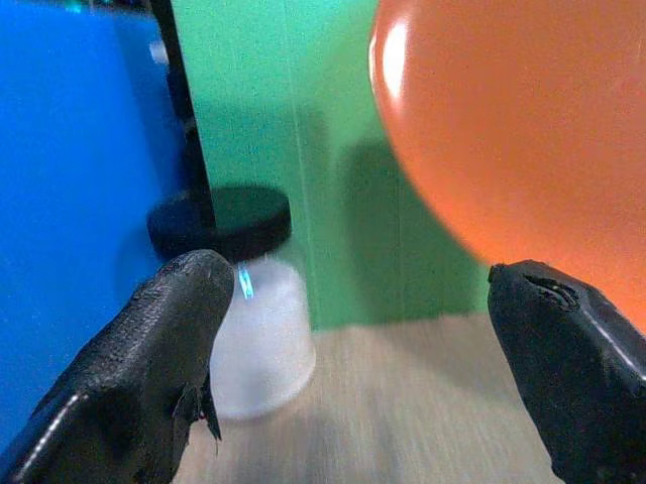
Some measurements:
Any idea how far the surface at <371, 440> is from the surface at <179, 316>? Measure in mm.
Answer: 259
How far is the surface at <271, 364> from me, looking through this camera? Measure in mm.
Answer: 298
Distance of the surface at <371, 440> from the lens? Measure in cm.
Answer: 29.1
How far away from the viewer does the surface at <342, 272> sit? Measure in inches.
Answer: 15.1
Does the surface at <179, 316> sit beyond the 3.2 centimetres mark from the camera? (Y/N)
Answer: Y
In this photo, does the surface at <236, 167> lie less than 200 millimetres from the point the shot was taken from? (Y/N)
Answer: N
